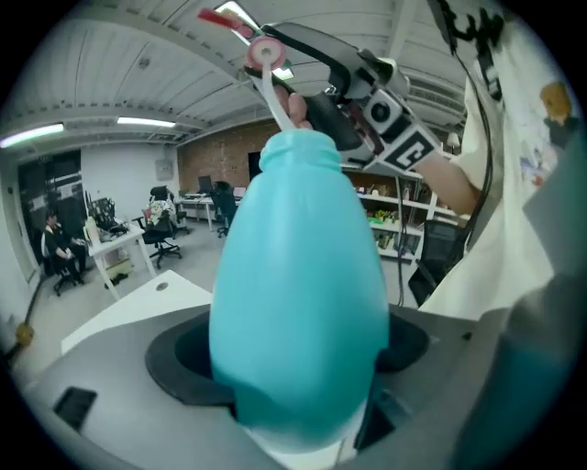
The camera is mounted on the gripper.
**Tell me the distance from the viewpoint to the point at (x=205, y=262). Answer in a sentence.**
The photo places the point at (x=205, y=262) at a depth of 2.13 m.

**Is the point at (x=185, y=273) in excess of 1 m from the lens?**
Yes

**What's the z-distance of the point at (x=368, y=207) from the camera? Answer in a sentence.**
The distance between the lens and the point at (x=368, y=207) is 2.81 m.

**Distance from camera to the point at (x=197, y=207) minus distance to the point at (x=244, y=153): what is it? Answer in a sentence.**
From the camera, the point at (x=197, y=207) is more distant than the point at (x=244, y=153) by 0.92 m.

